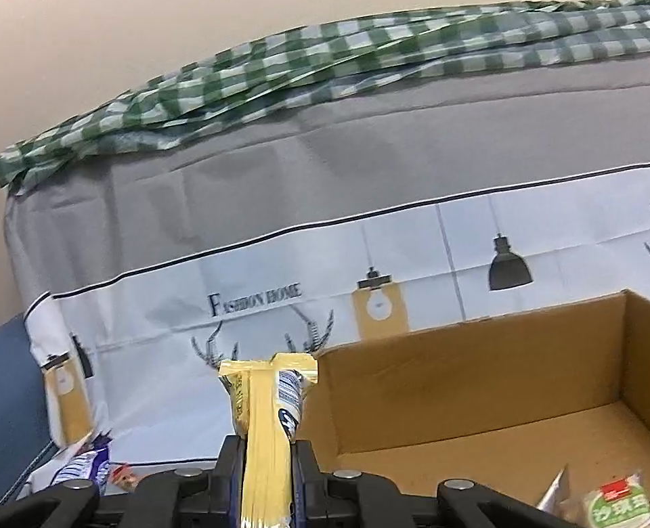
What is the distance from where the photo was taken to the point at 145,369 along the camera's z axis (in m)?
0.644

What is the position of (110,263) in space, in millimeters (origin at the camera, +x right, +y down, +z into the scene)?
(-297, -6, 661)

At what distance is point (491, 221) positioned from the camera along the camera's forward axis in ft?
2.020

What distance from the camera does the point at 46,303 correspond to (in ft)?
1.958

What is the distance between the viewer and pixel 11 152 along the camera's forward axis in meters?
0.628

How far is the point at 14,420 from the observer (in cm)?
47.5

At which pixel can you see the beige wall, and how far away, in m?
(207,14), 0.798 m

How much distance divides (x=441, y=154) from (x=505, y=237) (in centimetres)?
13.3

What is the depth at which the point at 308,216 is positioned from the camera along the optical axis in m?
0.645

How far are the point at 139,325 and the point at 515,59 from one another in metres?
0.642

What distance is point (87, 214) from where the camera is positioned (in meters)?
0.668

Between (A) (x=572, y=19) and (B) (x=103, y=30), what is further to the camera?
(B) (x=103, y=30)

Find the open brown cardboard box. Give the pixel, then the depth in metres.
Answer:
[478, 380], 0.397 metres

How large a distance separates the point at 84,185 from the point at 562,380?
0.651m

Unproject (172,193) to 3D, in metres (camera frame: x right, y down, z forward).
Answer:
(-0.205, -0.100, 0.664)

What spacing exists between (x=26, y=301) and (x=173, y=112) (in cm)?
32.8

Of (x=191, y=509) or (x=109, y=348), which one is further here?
(x=109, y=348)

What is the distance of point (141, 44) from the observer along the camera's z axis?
31.67 inches

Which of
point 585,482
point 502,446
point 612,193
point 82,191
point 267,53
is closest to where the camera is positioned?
point 585,482
